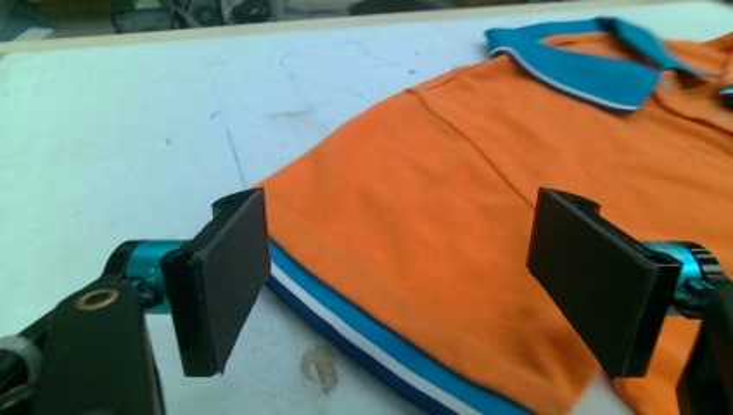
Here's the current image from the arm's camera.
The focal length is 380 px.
What is the true 3D distance from the spot at pixel 683,56 to the spot at pixel 389,23 in millimetres?
276 millimetres
State how much farther from the camera the spot at pixel 389,23 is than the spot at pixel 585,370. Report lengths in millimetres.
240 millimetres
The spot at pixel 683,56 or the spot at pixel 140,87, which one's closer?
The spot at pixel 140,87
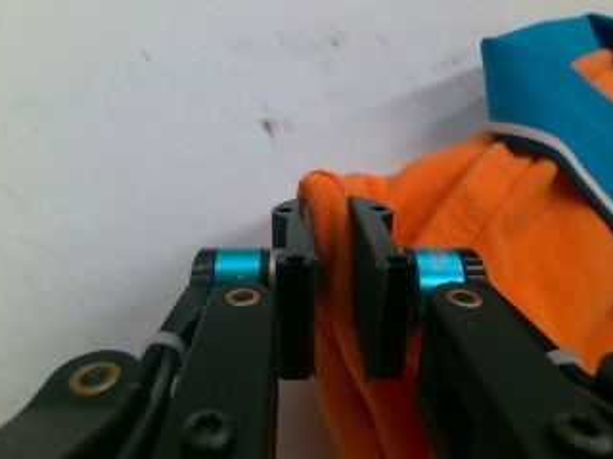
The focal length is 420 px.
What is the true 3D distance from the spot at pixel 46,146 to the spot at pixel 430,326 in millimetres?
128 millimetres
State how much farther from the camera the spot at pixel 204,85 is than the spot at pixel 311,192. Report lengths in millimetres.
58 millimetres
The spot at pixel 100,81 or the spot at pixel 156,224, which one's closer?
The spot at pixel 156,224
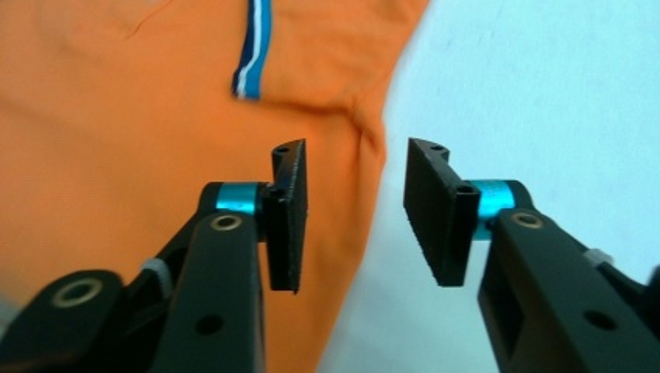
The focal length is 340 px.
What is the true 3D distance from the spot at pixel 379,258 to the spot at pixel 91,219 in millimetres?
141 millimetres
State how much farther from the camera the spot at pixel 431,78 is than the spot at pixel 91,219. Report lengths in millimetres.
38 millimetres
The spot at pixel 157,30 or the spot at pixel 379,258, which one's closer?
The spot at pixel 379,258
